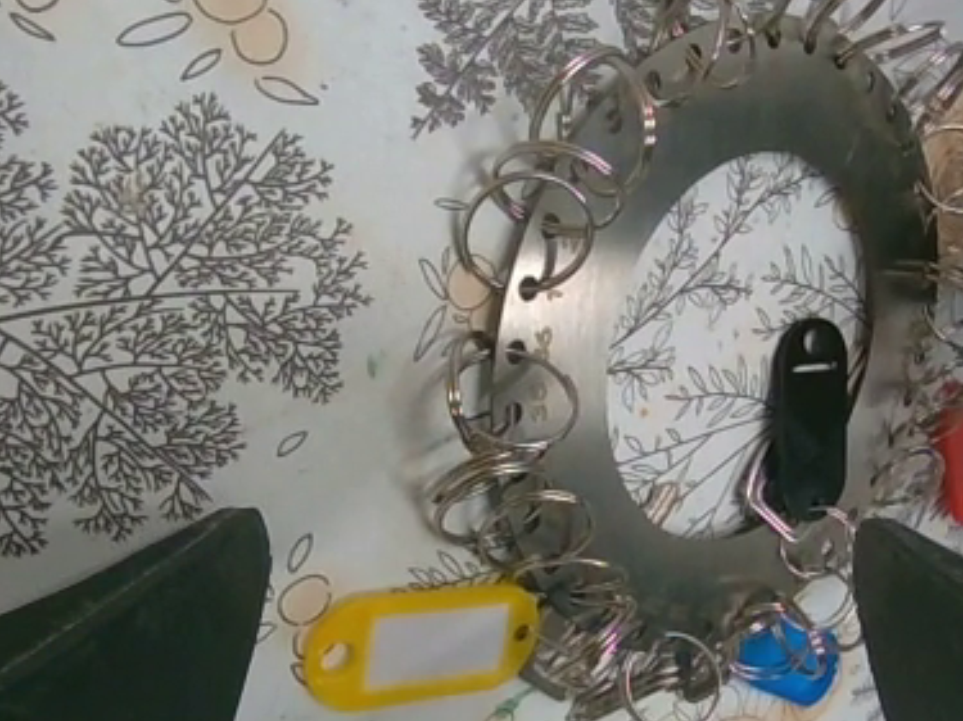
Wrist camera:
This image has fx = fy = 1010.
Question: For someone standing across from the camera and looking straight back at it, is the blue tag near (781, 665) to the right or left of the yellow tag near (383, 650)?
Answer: left

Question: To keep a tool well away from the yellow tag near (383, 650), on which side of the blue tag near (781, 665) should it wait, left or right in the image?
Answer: right

